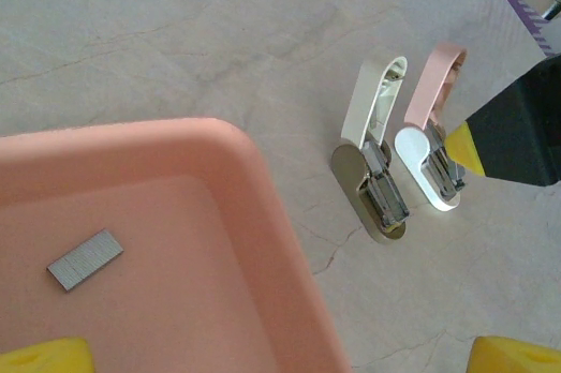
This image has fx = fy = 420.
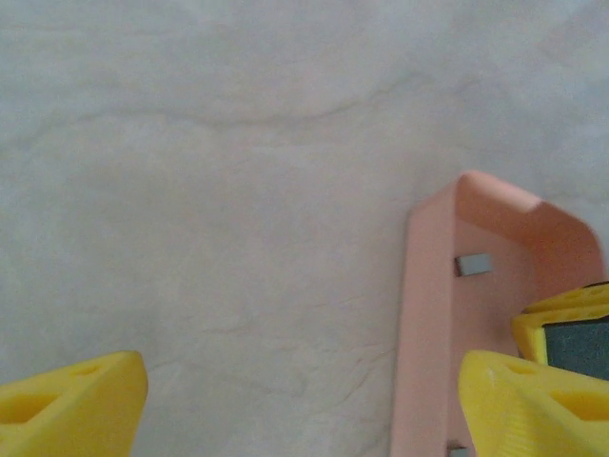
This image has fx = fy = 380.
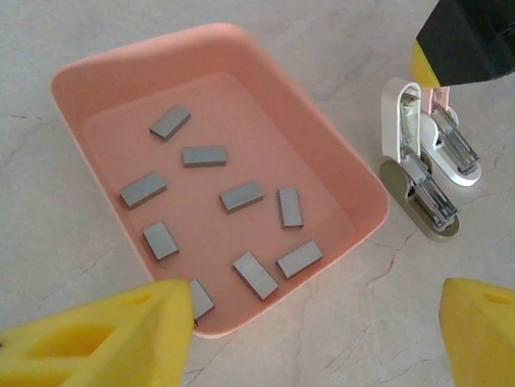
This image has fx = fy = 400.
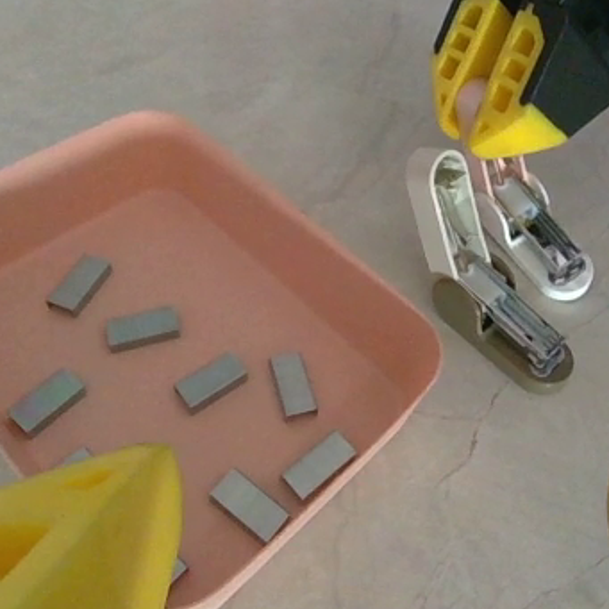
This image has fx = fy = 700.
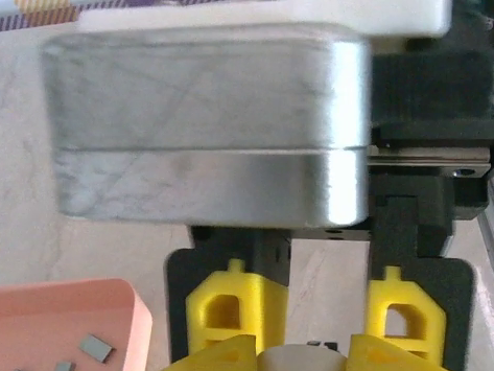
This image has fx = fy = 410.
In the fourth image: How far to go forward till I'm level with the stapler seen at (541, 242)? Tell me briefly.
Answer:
227 mm ahead.
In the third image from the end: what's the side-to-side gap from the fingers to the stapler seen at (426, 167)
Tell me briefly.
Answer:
Best guess: 78 mm right.
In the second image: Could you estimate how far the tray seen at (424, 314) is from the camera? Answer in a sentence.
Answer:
The tray seen at (424, 314) sits about 189 mm away.
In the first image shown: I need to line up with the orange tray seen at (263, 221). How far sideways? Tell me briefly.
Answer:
7 mm left.
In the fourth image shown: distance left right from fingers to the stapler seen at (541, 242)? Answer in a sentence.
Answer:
My estimate is 72 mm right.
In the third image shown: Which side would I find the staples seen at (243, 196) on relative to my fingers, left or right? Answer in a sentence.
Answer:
For the staples seen at (243, 196), it's left.
